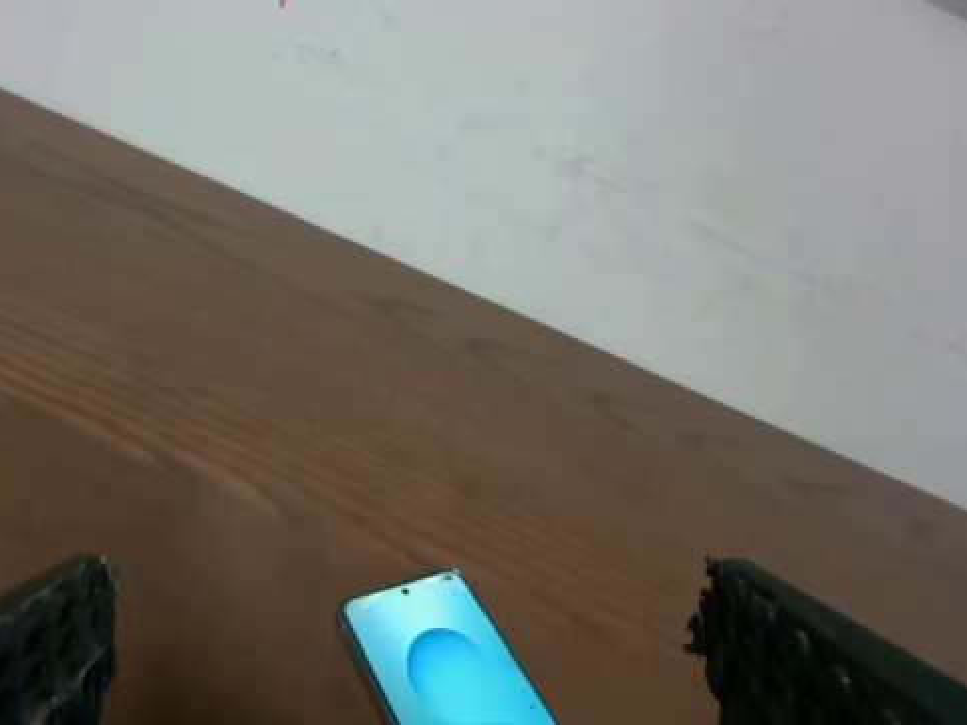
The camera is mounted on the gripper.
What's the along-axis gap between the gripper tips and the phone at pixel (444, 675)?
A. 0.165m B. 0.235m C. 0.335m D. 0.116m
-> D.
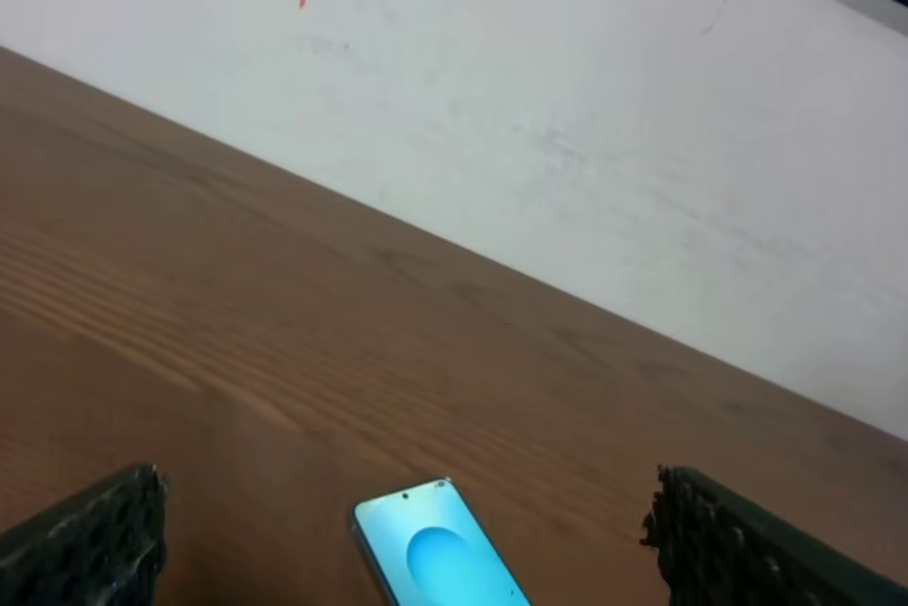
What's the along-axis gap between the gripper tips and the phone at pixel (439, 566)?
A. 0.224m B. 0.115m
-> B.
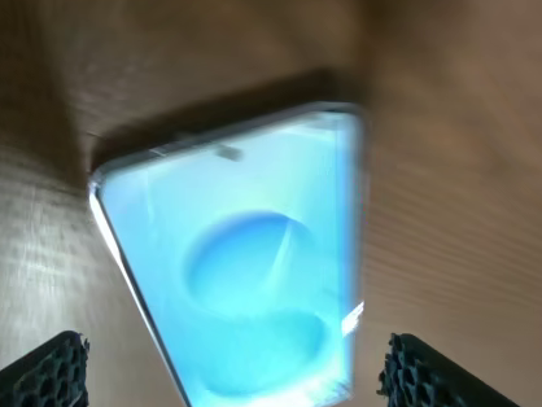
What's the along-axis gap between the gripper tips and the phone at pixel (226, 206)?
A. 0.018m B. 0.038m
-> B.
